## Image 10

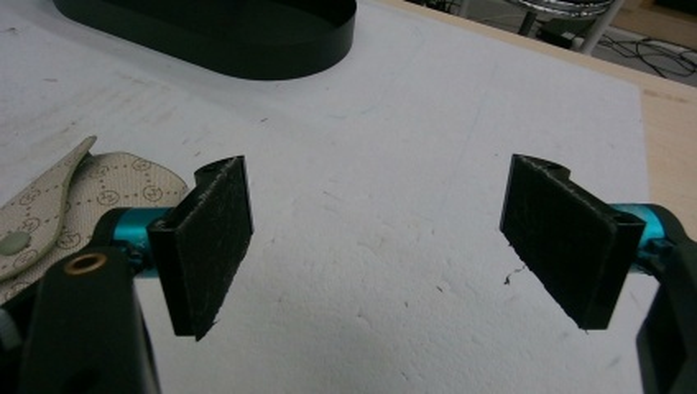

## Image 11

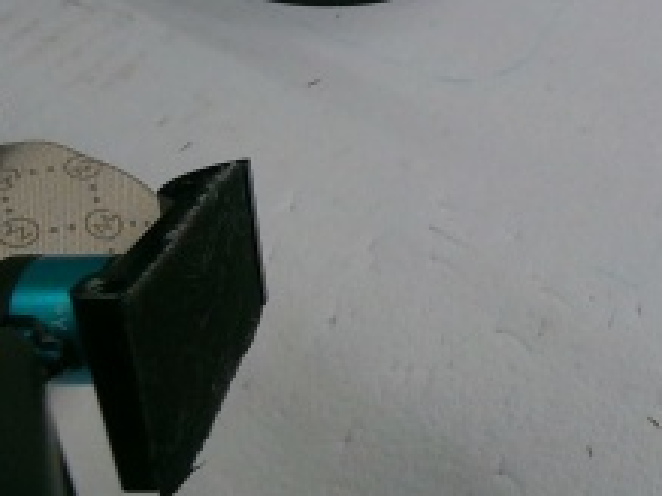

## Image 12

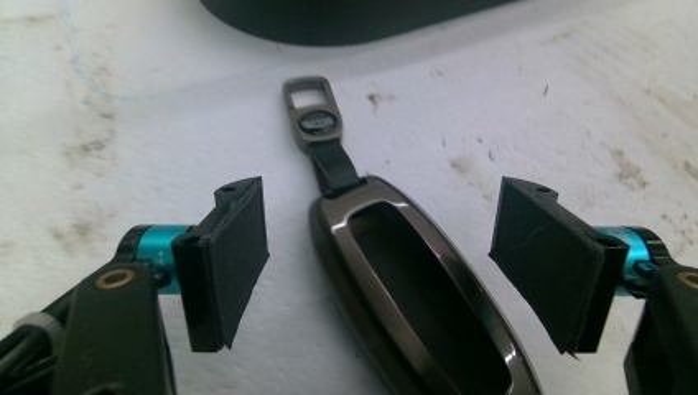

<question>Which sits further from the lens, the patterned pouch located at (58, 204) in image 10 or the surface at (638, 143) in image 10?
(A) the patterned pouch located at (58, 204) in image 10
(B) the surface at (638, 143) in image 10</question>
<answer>(B) the surface at (638, 143) in image 10</answer>
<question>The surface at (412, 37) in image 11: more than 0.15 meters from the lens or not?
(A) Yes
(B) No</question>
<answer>(A) Yes</answer>
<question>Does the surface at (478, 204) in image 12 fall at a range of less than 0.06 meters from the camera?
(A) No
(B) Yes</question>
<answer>(A) No</answer>
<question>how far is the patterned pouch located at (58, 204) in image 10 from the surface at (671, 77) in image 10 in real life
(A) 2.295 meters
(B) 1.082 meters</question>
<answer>(A) 2.295 meters</answer>
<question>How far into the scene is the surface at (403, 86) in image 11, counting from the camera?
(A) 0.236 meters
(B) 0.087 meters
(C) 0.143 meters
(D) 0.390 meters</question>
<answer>(A) 0.236 meters</answer>
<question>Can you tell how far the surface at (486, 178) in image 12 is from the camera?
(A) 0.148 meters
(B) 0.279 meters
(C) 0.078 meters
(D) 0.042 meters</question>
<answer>(A) 0.148 meters</answer>
